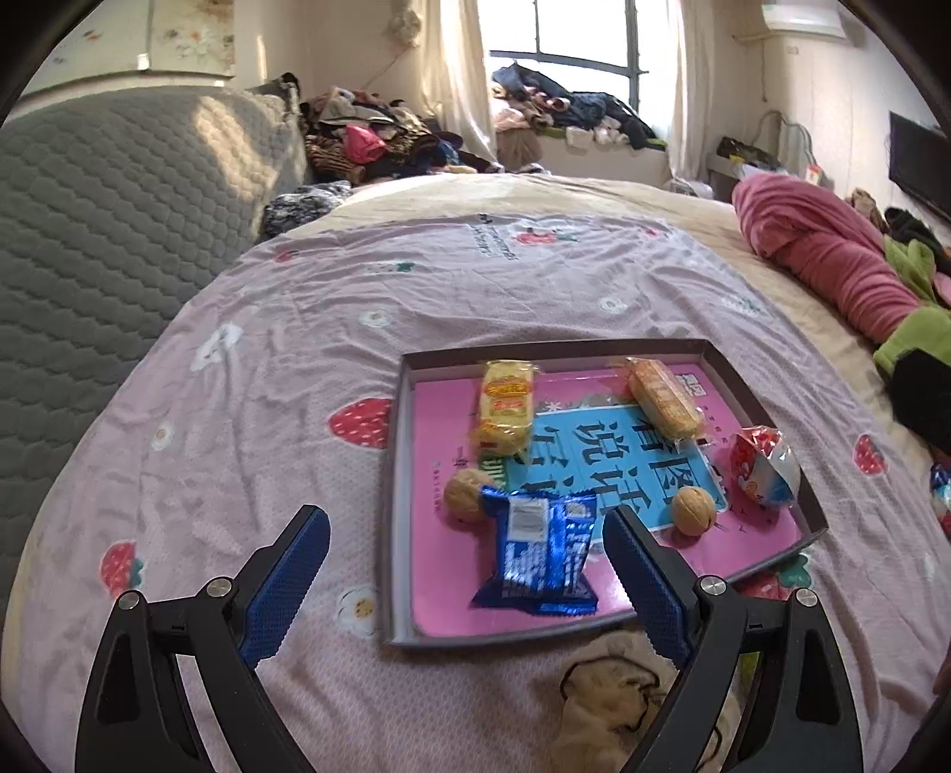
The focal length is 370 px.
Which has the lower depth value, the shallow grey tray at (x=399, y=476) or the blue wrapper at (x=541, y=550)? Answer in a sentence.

In this photo, of the shallow grey tray at (x=399, y=476) and the blue wrapper at (x=541, y=550), the one closer to the camera is the blue wrapper.

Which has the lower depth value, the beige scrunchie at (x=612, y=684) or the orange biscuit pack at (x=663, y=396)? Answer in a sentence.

In this photo, of the beige scrunchie at (x=612, y=684) and the orange biscuit pack at (x=663, y=396), the one closer to the camera is the beige scrunchie.

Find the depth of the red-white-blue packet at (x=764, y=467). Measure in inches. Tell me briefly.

The depth of the red-white-blue packet at (x=764, y=467) is 7.4 inches.

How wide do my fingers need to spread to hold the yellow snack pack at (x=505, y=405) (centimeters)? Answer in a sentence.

Side to side, the width of the yellow snack pack at (x=505, y=405) is about 4.1 centimeters.

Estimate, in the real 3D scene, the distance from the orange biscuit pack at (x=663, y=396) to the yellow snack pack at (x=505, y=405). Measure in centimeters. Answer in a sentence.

The segment joining the orange biscuit pack at (x=663, y=396) and the yellow snack pack at (x=505, y=405) has a length of 12.7 centimeters.

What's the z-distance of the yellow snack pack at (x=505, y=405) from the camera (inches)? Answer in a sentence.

The distance from the camera to the yellow snack pack at (x=505, y=405) is 10.5 inches.

